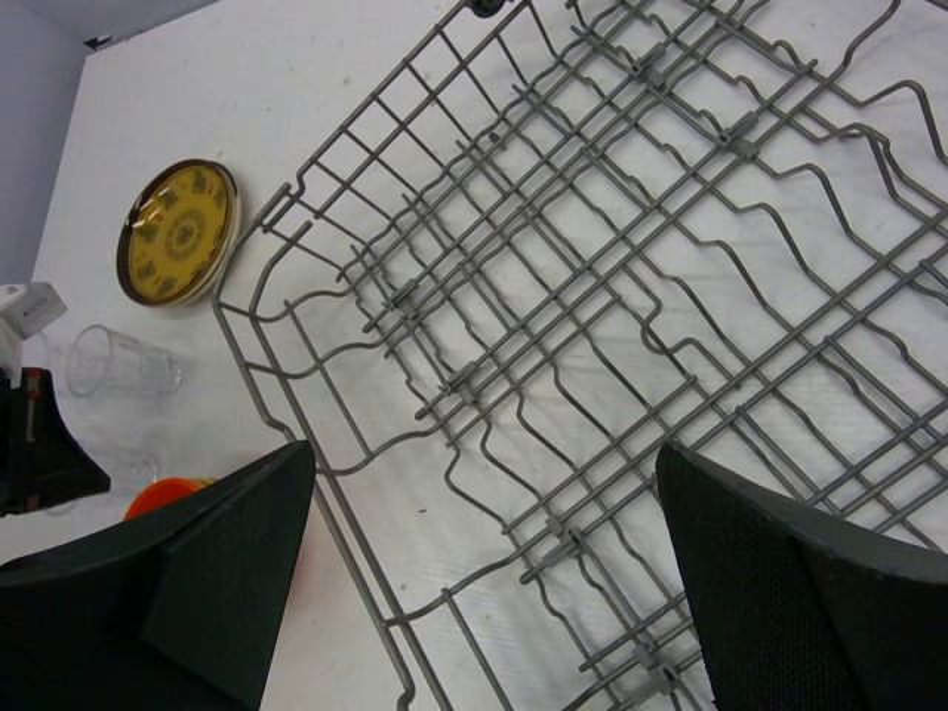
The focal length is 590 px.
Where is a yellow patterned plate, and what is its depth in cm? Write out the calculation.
Position in the image: (182, 222)
Edges: (147, 304), (210, 162)
Span in pixels = √((210 − 147)² + (304 − 162)²) = 155 px
Actual span ≈ 14.8 cm
Depth = focal length × actual span / span in pixels = 590 × 14.8 / 155 = 56.3 cm
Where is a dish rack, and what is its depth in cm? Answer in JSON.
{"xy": [611, 228], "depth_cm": 37.9}
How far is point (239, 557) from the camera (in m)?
0.10
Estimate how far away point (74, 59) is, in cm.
79.2
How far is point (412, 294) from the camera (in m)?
0.44
